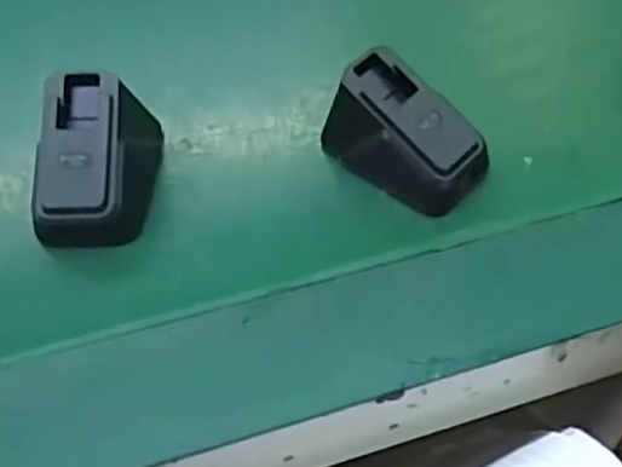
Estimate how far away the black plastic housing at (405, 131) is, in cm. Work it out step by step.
Edges: (344, 70), (473, 188)
True size ≈ 7.4 cm
Size in the image = √((473 − 344)² + (188 − 70)²) = 175 px
Focal length ≈ 800 px
Distance = focal length × true size / size in the image = 800 × 7.4 / 175 = 33.8 cm
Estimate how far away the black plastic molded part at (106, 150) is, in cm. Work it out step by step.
Edges: (94, 72), (94, 247)
True size ≈ 7.2 cm
Size in the image = 247 − 72 = 175 px
Distance = focal length × true size / size in the image = 800 × 7.2 / 175 = 32.9 cm
